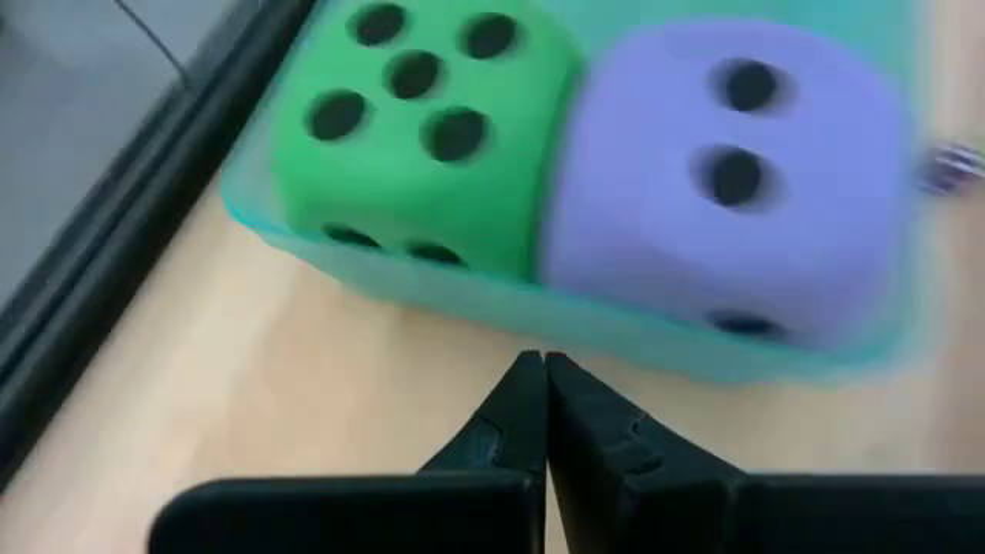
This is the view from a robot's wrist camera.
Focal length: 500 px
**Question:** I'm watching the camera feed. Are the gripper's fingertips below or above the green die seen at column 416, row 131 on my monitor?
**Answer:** below

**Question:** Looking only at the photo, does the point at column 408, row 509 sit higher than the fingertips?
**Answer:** no

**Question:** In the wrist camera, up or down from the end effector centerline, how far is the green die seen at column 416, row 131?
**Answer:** up 48 mm

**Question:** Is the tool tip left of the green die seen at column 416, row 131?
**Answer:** no

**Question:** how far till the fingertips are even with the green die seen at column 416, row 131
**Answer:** 33 mm

